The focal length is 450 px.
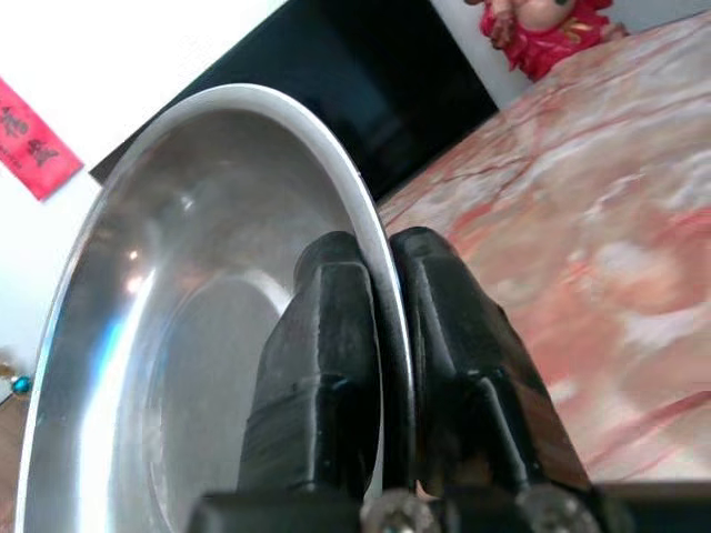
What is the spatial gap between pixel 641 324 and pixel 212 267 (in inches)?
9.84

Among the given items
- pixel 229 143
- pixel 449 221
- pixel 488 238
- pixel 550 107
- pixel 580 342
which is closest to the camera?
pixel 229 143

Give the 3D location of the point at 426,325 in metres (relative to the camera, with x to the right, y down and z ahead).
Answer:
(0.010, 0.009, 0.066)

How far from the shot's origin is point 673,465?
7.70 inches

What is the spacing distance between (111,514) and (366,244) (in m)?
0.166

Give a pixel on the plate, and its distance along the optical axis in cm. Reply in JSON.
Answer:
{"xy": [168, 311], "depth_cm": 18.4}

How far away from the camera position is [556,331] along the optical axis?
0.315 meters

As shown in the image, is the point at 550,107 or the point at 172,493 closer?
the point at 172,493

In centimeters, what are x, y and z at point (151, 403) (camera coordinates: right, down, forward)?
(-8.3, 5.8, 18.1)

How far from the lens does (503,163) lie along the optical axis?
67.7 cm

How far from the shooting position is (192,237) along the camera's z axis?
0.561 ft

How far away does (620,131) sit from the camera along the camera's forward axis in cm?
49.4

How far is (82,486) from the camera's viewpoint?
17.9 cm

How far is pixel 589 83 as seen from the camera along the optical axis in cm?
72.5

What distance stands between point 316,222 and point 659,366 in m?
0.217

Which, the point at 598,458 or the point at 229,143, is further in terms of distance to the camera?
the point at 598,458

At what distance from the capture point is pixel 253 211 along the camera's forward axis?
0.485 ft

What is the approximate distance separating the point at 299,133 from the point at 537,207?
1.426ft
